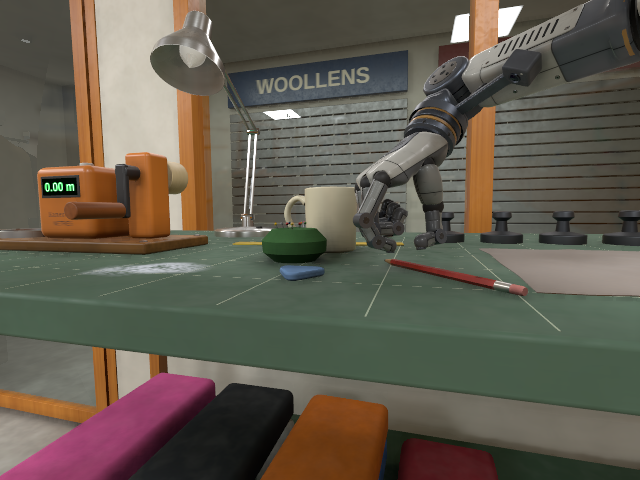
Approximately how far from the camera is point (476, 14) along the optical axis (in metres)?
0.950

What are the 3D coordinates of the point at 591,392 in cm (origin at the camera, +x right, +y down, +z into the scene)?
(13.1, 7.3, 16.7)

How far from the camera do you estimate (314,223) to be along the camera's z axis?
0.505 meters

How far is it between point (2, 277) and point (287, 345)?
1.048ft

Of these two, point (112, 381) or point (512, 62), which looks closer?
point (512, 62)

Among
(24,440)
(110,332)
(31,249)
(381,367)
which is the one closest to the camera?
(381,367)

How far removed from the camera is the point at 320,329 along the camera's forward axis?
20.2cm

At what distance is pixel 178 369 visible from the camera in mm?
1336

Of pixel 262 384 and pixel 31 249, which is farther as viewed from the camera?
pixel 262 384

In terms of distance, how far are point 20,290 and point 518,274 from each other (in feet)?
1.419

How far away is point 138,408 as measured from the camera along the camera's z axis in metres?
0.819

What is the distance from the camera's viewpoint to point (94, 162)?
53.41 inches

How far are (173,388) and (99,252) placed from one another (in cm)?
53.7

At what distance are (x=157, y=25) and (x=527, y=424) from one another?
1.775m

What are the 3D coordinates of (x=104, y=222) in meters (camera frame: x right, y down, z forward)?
(-0.364, -0.030, 0.585)

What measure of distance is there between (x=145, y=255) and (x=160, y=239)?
0.212 feet

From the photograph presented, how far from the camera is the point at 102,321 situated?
0.810 ft

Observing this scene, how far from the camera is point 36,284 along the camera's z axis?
0.304 m

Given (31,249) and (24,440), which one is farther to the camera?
(24,440)

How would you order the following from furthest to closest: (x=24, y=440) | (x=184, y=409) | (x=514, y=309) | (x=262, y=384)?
(x=24, y=440), (x=262, y=384), (x=184, y=409), (x=514, y=309)

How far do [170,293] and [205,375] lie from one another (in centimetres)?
118.2

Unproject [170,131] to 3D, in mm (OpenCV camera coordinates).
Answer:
(-542, -393, 1257)

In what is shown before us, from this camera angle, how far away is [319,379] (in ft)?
3.868
